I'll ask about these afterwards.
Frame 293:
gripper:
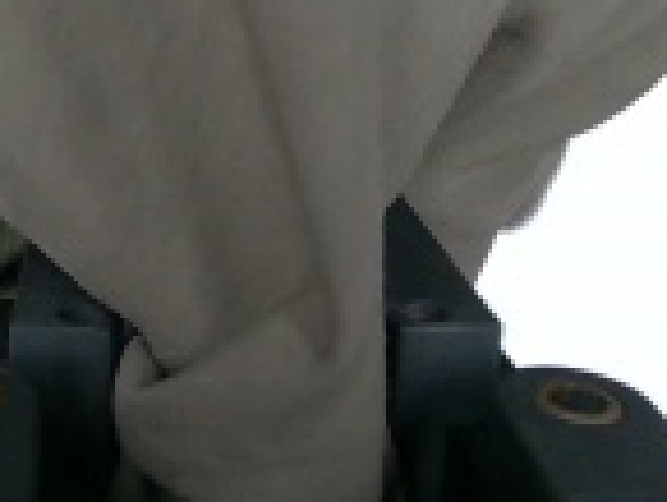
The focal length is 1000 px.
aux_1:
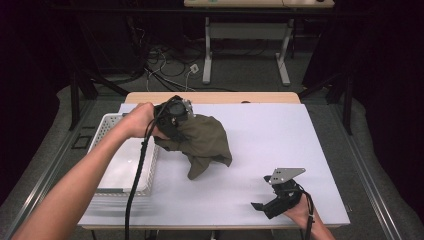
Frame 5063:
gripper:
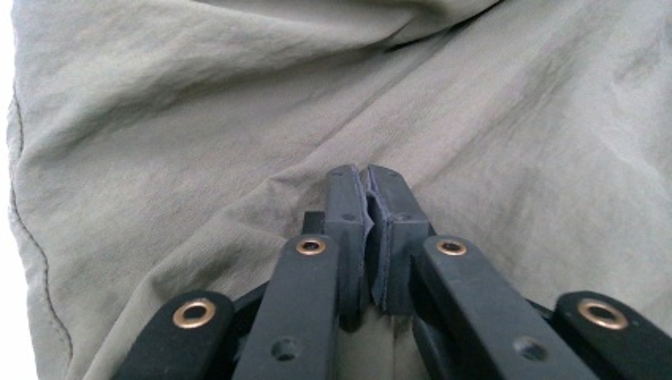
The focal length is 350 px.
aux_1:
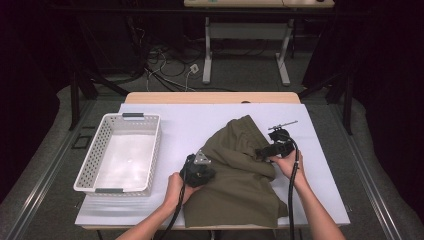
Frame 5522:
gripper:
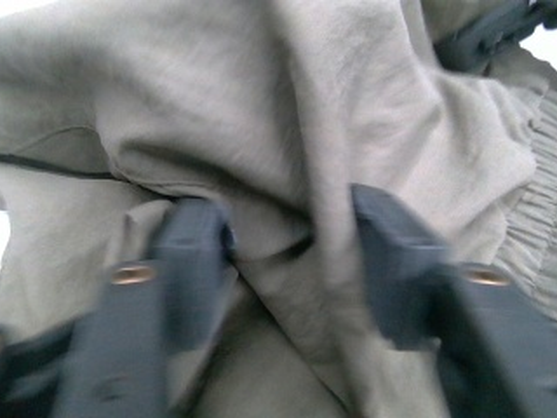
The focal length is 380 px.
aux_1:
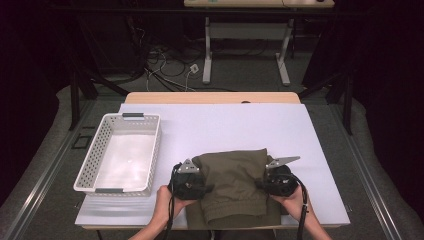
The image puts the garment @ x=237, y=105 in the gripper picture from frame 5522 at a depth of 0.093 metres.
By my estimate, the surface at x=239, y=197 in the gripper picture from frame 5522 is 0.100 metres from the camera.
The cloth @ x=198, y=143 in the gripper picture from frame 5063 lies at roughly 0.136 metres from the camera.
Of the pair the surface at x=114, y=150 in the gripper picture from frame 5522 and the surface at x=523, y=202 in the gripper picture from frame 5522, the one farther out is the surface at x=523, y=202 in the gripper picture from frame 5522.
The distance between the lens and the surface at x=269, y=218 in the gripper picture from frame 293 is 0.077 metres.
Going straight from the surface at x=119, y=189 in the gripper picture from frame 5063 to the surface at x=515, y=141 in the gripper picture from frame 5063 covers 0.161 metres.
